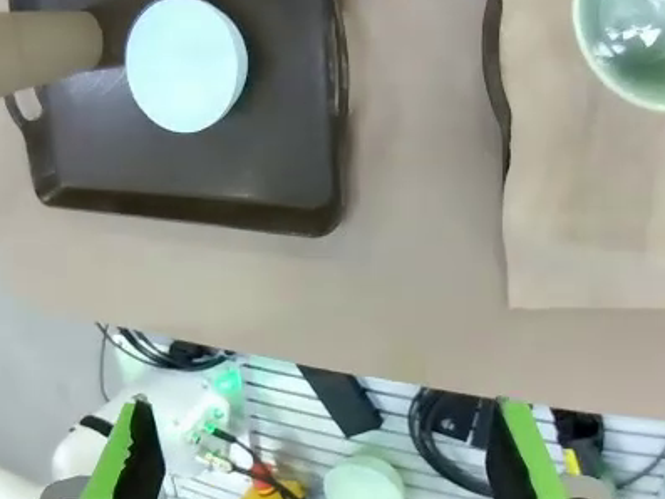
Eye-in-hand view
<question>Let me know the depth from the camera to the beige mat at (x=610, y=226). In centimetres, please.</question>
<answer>Roughly 41.9 centimetres.</answer>
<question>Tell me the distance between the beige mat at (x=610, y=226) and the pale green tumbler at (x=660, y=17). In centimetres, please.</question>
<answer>roughly 15.7 centimetres</answer>
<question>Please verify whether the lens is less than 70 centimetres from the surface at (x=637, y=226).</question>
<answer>yes</answer>
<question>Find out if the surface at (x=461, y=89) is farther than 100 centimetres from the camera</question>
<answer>no</answer>
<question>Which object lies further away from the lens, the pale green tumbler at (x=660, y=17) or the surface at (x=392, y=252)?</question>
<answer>Farther: the surface at (x=392, y=252)</answer>
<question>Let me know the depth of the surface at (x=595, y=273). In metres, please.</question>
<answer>Somewhere near 0.452 metres.</answer>
